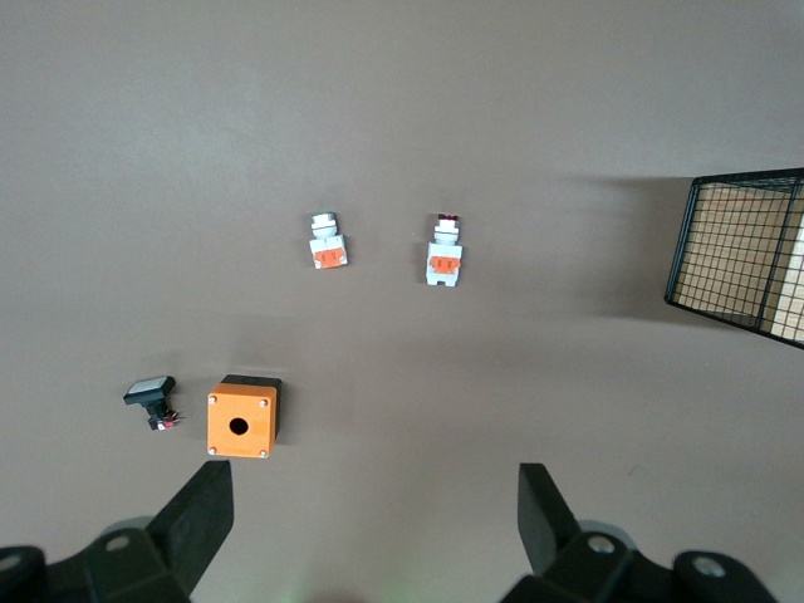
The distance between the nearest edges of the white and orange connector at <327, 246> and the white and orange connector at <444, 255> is 92 mm.
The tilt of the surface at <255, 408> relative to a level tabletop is 1 deg.
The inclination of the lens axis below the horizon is 78 deg.
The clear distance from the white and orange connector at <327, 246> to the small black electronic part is 233 mm.
